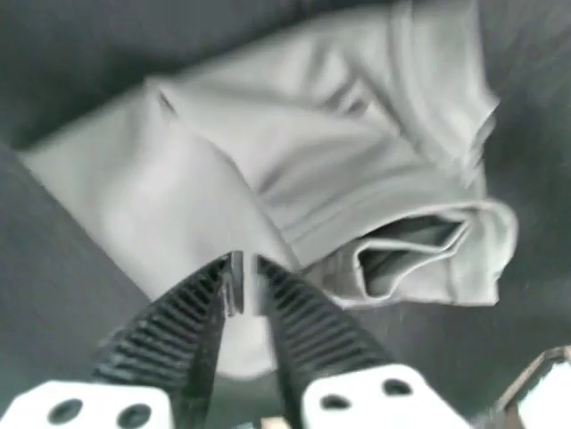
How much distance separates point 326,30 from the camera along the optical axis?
0.154 m

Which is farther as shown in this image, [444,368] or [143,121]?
[444,368]

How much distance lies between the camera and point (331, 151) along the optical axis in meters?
0.177

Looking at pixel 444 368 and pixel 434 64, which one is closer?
pixel 434 64

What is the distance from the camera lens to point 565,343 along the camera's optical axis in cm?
22.4

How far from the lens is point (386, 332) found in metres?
0.221

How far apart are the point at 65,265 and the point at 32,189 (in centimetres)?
4.2

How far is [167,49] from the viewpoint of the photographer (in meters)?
0.157

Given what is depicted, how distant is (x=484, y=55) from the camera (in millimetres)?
158

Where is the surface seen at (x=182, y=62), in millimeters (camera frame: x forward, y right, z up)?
(159, -36, 57)

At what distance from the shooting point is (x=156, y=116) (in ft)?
0.532

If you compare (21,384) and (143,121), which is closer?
(143,121)

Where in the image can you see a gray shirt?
(358,134)

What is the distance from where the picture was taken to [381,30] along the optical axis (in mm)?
154

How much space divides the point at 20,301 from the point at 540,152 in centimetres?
25.8

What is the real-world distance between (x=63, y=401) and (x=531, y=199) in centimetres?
19.6

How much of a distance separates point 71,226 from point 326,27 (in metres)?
0.143

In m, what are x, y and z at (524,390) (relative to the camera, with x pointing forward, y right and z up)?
(0.241, 0.147, -0.107)
